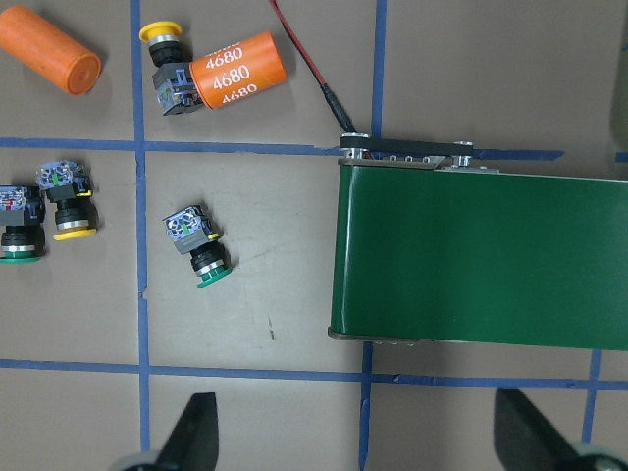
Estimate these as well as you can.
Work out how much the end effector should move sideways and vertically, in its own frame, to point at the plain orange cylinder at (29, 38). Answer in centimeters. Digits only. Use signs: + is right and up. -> -27, 21
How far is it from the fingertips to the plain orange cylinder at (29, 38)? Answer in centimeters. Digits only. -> 44
